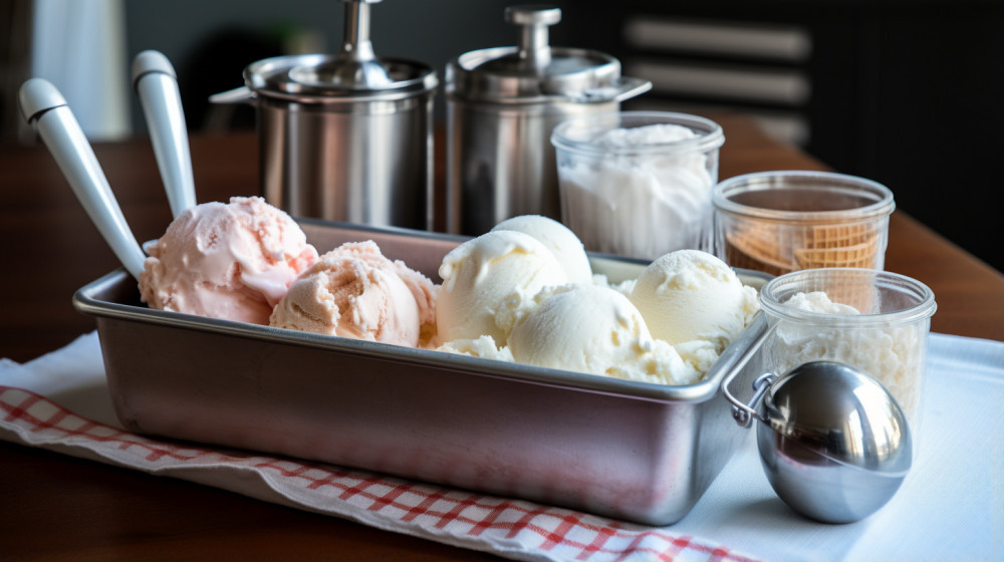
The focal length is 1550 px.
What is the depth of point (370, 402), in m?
0.592
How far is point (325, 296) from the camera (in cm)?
62.7
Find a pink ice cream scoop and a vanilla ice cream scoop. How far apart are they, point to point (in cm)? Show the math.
Pink ice cream scoop: at (226, 261), depth ≈ 65.2 cm
Vanilla ice cream scoop: at (595, 336), depth ≈ 58.6 cm
Difference across the image ≈ 15.4 cm
Depth difference = 65.2 − 58.6 = 6.6 cm
Distance = √(difference across the image² + depth difference²) = √(15.4² + 6.6²) = 16.8 cm
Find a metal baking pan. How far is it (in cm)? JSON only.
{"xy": [425, 400], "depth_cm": 58.2}
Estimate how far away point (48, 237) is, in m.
0.914
